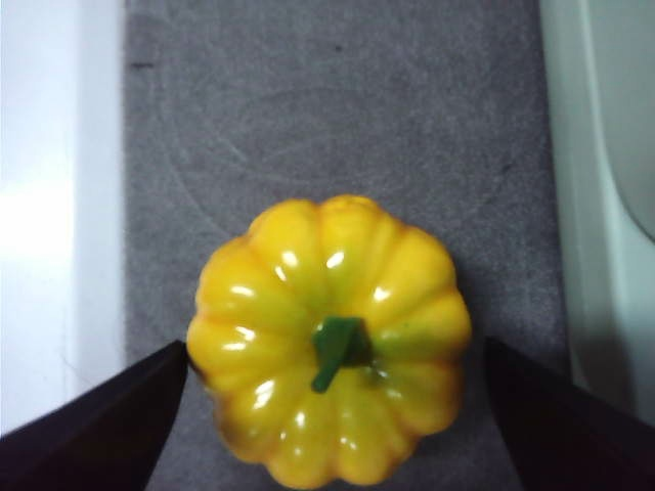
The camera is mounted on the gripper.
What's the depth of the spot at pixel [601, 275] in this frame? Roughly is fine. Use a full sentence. The camera is separated from the spot at pixel [601, 275] by 0.12 metres.
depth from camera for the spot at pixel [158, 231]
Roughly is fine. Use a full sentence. The spot at pixel [158, 231] appears at a camera distance of 0.17 metres.
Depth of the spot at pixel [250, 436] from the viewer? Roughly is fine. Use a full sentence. The depth of the spot at pixel [250, 436] is 0.11 metres.
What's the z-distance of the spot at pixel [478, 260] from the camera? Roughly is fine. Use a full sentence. From the viewpoint of this photo, the spot at pixel [478, 260] is 0.17 metres away.
